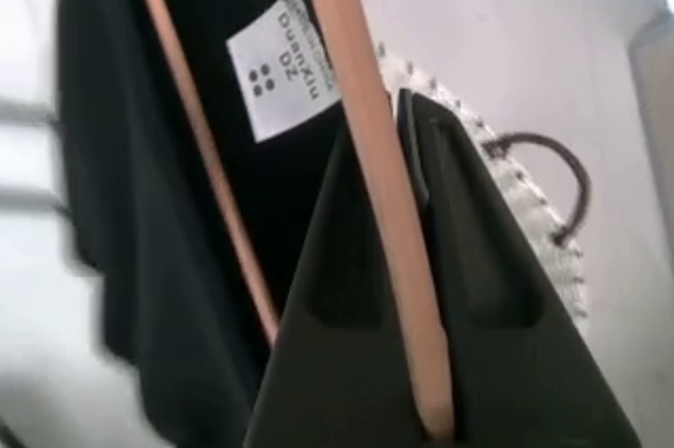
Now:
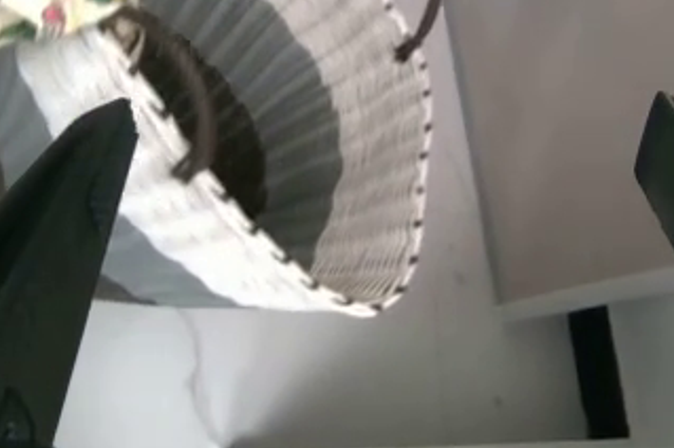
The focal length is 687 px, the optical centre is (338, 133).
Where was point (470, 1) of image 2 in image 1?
[663, 81]
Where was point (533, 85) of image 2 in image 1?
out of view
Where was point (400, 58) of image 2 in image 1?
[558, 242]
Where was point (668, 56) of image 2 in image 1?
out of view
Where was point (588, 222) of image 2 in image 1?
out of view
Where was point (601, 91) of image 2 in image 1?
out of view
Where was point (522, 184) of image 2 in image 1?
out of view
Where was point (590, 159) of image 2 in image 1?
out of view
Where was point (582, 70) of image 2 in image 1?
out of view
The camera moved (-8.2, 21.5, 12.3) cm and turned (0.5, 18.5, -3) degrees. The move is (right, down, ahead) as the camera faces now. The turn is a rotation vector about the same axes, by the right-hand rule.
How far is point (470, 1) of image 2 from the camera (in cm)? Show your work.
Match in image 1: (663, 81)
Lens distortion: small
Without the rotation = (663, 81) rotated by (-0.5, -18.5, 3) degrees = (422, 102)
Parallax in y = 102 - 1 = 101 px
Pixels from centre = 102 - 133 = -31 px
Depth = (focal length * move down - pixels from centre * move ahead) / parallax = (687 * 21.5 - (-31) * 12.3) / 101 = (14770.5 - (-381.3)) / 101 = 15151.8 / 101 = 150.0 cm
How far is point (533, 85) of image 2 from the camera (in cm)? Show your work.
Match in image 1: out of view, so can't triangulate
Depth by eye ~ 132.7 cm
